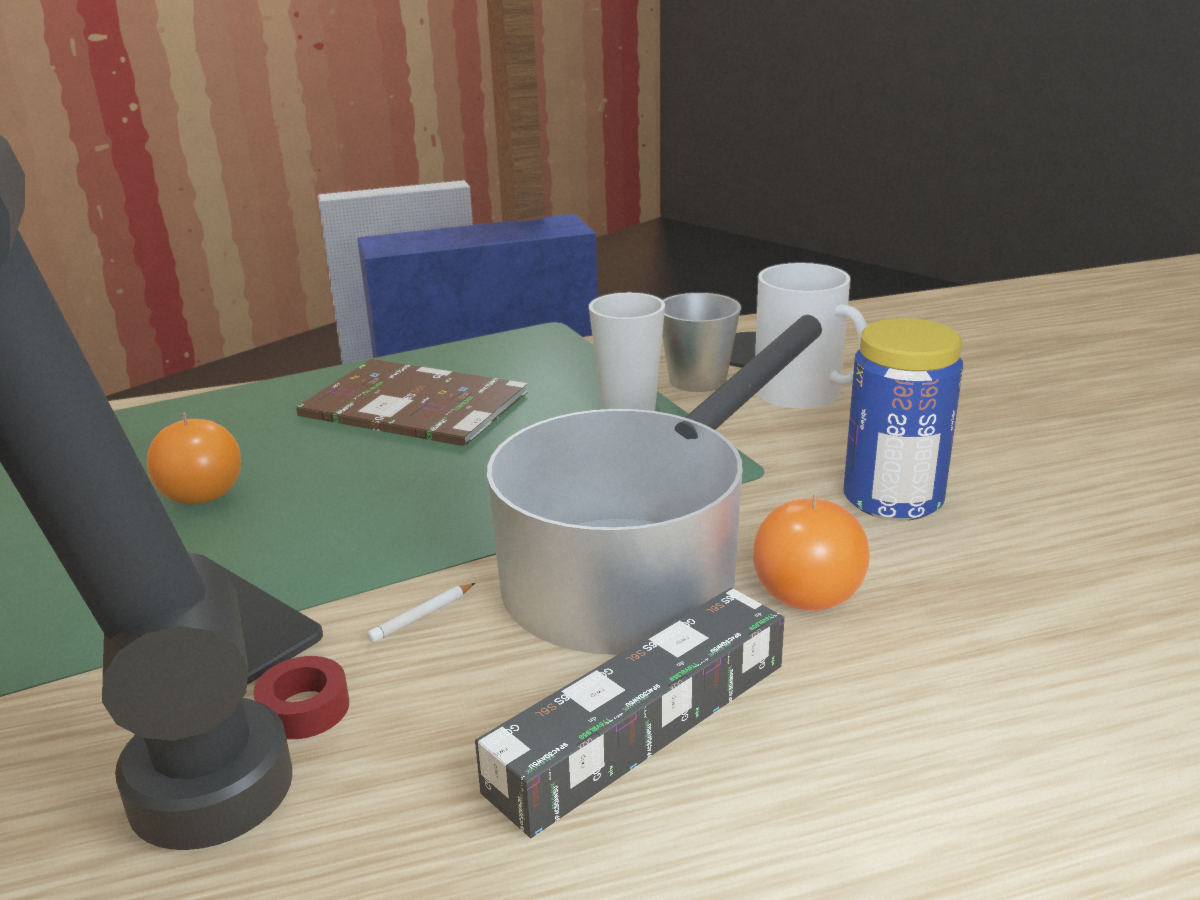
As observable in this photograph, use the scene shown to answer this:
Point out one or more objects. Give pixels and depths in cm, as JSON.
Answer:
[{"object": "mug", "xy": [823, 356], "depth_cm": 99.8}, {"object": "box", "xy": [626, 710], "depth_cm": 59.3}]

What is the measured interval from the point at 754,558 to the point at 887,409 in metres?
0.159

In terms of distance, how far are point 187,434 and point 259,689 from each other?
0.933 ft

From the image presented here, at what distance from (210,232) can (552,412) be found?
286.0 cm

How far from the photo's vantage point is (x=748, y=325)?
1213 millimetres

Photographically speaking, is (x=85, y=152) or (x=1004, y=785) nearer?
(x=1004, y=785)

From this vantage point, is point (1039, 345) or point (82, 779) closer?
point (82, 779)

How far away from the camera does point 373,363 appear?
111.6cm

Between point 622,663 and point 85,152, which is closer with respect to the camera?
point 622,663

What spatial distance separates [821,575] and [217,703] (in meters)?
0.370

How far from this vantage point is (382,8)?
372.8 centimetres

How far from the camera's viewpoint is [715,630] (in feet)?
2.147

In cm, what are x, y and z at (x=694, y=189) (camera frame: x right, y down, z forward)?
(42.6, -117.4, 491.1)

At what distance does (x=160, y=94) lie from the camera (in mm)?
3276

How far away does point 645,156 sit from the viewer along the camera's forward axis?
4.912 m

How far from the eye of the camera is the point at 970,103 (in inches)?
153.15

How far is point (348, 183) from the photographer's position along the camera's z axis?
12.597 ft

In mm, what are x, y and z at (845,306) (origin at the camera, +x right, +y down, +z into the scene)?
(220, -128, 975)
